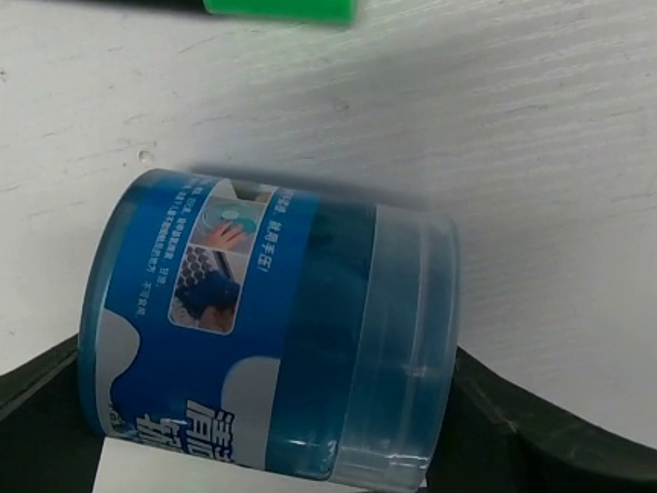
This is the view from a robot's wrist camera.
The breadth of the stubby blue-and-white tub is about 6.9 centimetres.
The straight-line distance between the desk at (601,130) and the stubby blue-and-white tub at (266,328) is 9.6 centimetres.
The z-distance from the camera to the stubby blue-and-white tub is 10.8 centimetres.
